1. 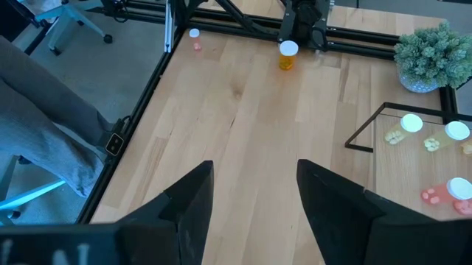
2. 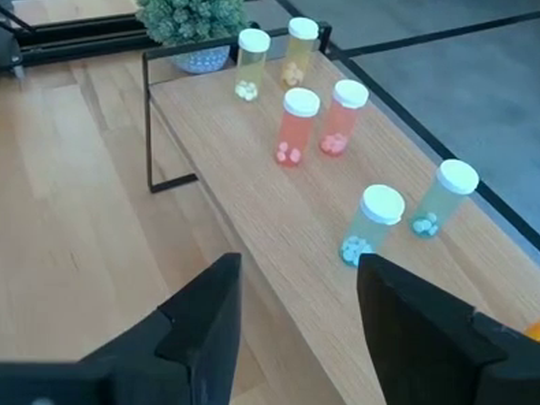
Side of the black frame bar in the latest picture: left.
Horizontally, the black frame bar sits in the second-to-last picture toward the right.
